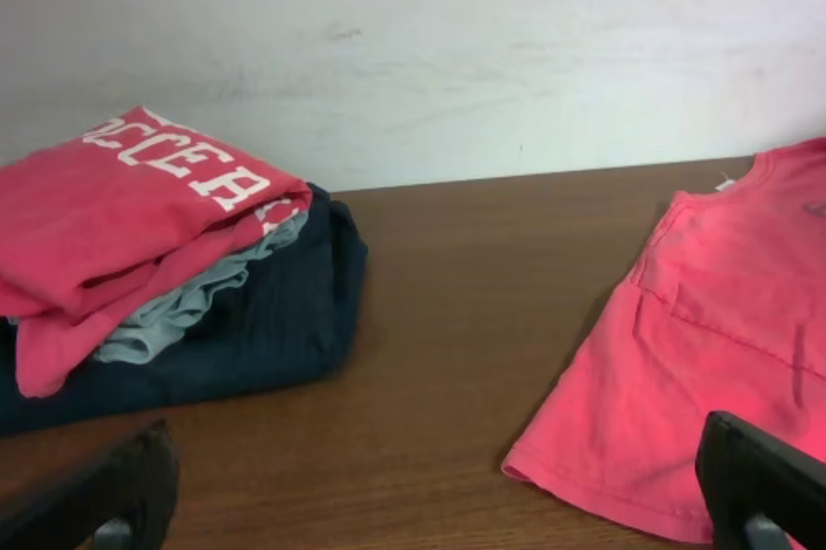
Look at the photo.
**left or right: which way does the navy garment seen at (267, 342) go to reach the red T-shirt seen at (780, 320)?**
Right

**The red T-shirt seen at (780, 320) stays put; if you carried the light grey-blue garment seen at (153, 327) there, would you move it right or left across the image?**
Right

